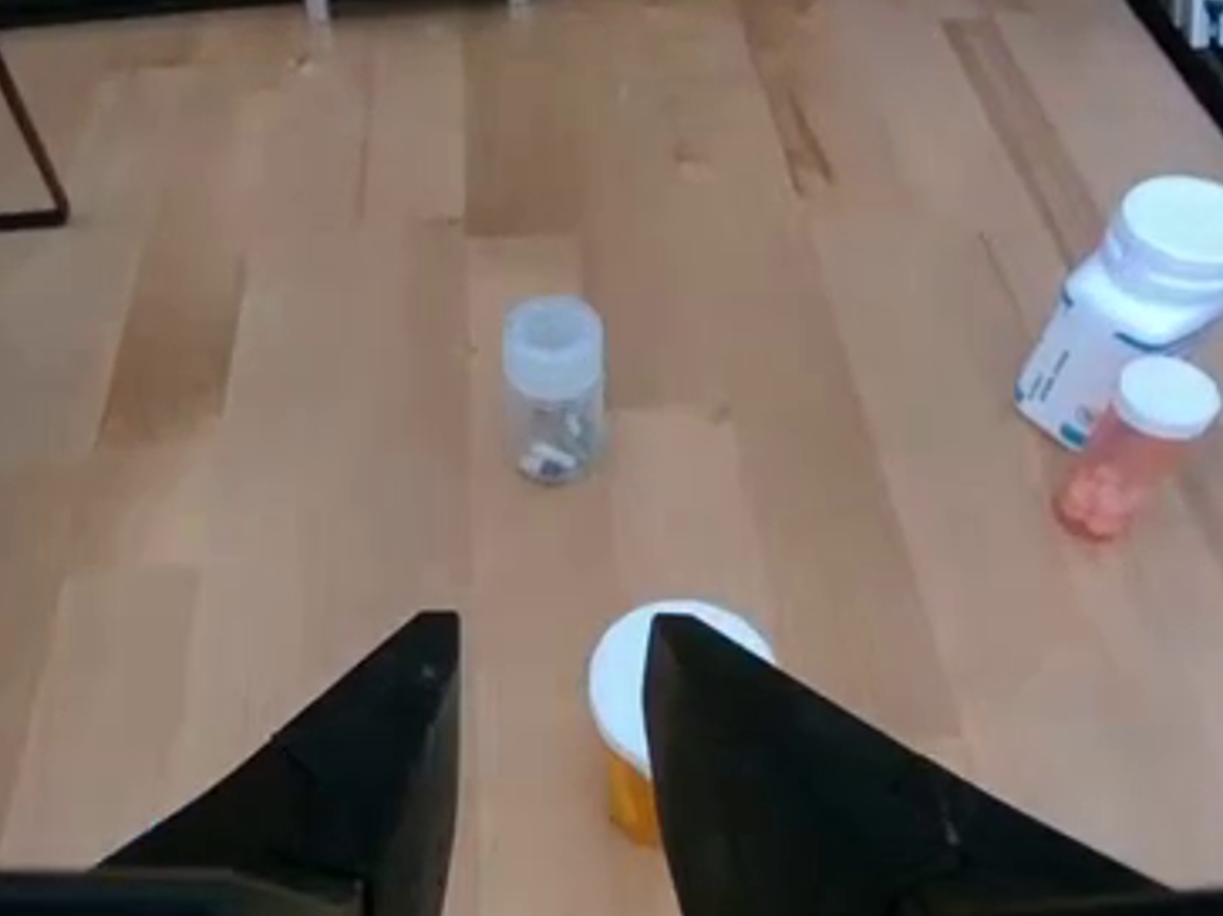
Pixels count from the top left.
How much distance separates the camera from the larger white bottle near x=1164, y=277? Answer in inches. Estimated at 13 inches.
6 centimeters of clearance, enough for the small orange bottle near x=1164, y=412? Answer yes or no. yes
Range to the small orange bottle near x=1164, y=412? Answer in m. Its depth is about 0.31 meters.
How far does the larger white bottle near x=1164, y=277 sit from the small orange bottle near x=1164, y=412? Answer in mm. I get 43 millimeters.
